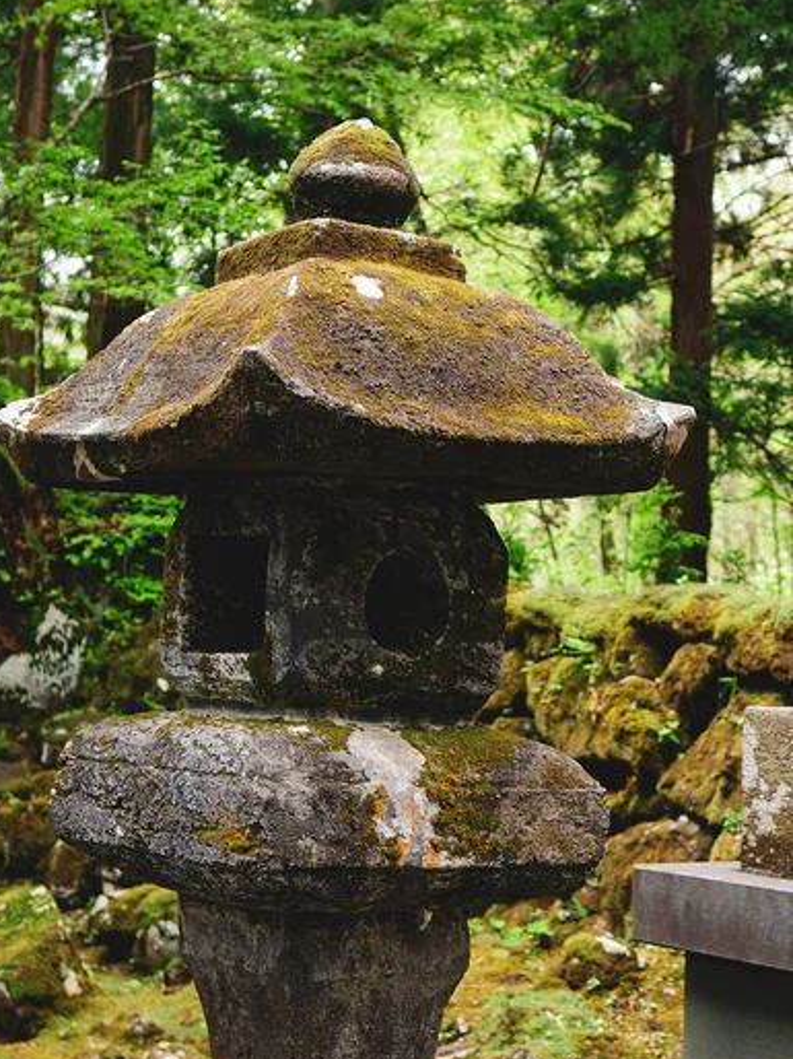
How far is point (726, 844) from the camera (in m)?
5.44
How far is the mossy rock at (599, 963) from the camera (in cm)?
576.2
